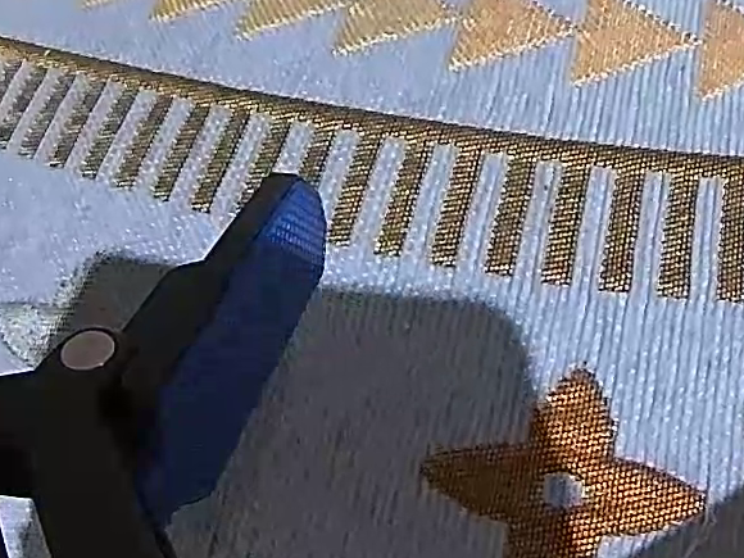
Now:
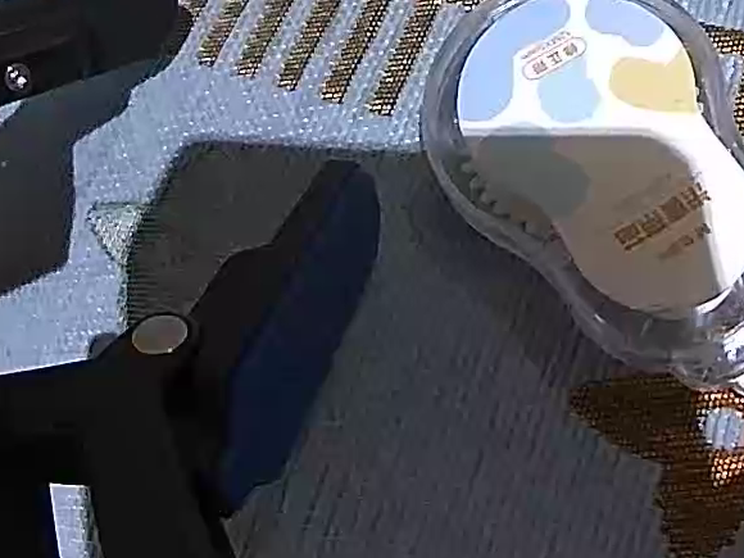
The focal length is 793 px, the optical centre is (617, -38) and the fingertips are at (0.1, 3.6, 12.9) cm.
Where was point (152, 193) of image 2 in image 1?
[46, 293]
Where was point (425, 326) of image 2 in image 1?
[290, 408]
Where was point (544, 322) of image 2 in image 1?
[393, 402]
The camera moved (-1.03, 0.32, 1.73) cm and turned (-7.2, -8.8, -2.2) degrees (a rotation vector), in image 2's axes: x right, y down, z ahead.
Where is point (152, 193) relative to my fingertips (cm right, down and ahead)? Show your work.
Same point in image 1: (46, 293)
Lens distortion: too large to triangulate
Estimated depth ~ 12.7 cm
Right of the camera ~ -8.8 cm
Down from the camera ~ 4.4 cm
From the fingertips = (right, down, depth) - fingertips = (-8.8, 4.4, 12.7) - (0.1, 3.6, 12.9) = (-8.9, 0.8, -0.2) cm
Would the fingertips close on that exact spot? no
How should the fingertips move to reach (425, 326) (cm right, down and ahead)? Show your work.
Same point in image 1: (290, 408)
Lens distortion: too large to triangulate
Estimated depth ~ 11.2 cm
Right of the camera ~ -3.0 cm
Down from the camera ~ 5.7 cm
From the fingertips = (right, down, depth) - fingertips = (-3.0, 5.7, 11.2) - (0.1, 3.6, 12.9) = (-3.1, 2.1, -1.7) cm
Would the fingertips close on that exact spot? maybe
